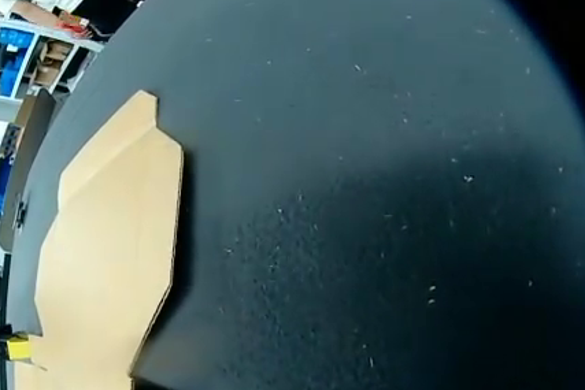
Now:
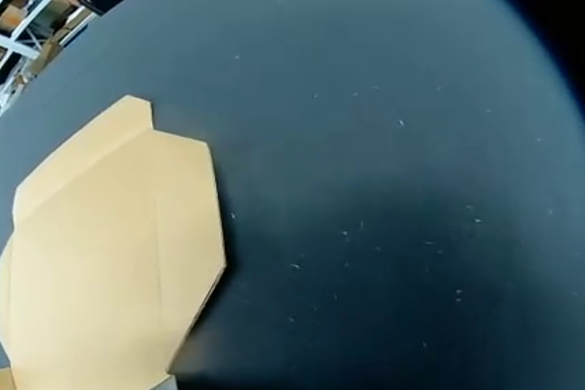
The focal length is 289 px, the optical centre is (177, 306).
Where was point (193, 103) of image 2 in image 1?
[187, 94]
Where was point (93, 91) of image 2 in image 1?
[121, 86]
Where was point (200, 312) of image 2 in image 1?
[165, 310]
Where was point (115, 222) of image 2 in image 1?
[118, 216]
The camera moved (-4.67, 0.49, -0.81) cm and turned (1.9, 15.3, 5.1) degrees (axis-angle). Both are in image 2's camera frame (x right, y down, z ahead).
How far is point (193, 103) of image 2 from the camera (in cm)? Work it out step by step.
In image 1: (187, 94)
Lens distortion: too large to triangulate
Depth ≈ 13.1 cm
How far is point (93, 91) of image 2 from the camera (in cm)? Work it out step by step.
In image 1: (121, 86)
Lens distortion: too large to triangulate
Depth ≈ 19.4 cm
